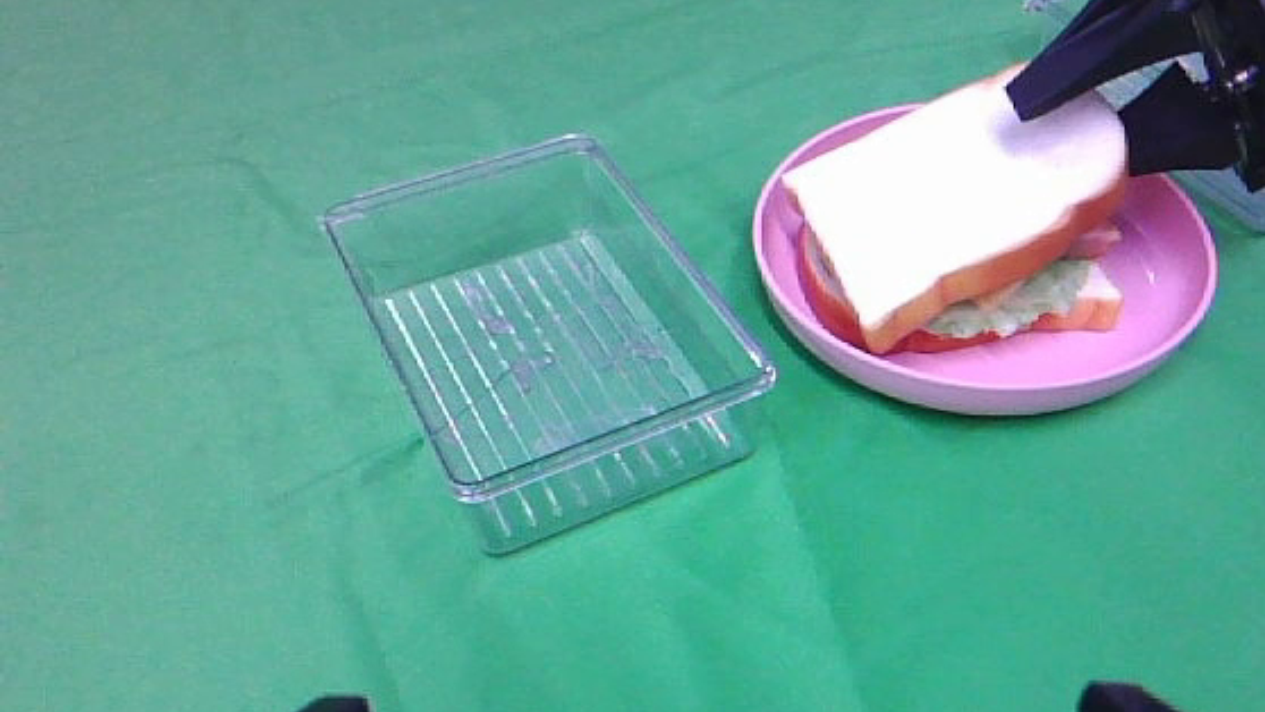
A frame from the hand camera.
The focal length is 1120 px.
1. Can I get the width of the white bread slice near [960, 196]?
9.0 cm
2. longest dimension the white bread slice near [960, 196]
13.3 cm
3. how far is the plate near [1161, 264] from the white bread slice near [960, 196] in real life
11.9 cm
